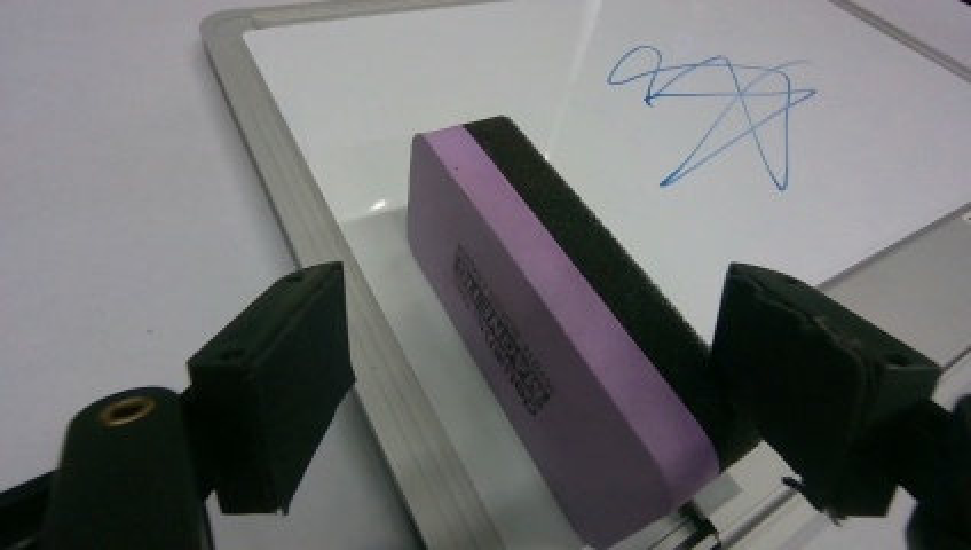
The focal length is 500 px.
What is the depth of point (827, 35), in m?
0.346
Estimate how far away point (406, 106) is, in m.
0.225
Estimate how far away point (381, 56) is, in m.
0.246
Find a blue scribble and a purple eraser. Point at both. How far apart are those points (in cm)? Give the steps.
Blue scribble: pixel (637, 67), depth ≈ 27.6 cm
Purple eraser: pixel (612, 434), depth ≈ 10.1 cm
Offset across the image ≈ 15.9 cm
Depth offset = 27.6 - 10.1 = 17.5 cm
Straight-line distance = √(offset across the image² + depth offset²) = √(15.9² + 17.5²) = 23.6 cm
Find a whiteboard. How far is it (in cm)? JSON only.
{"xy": [747, 127], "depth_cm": 25.7}
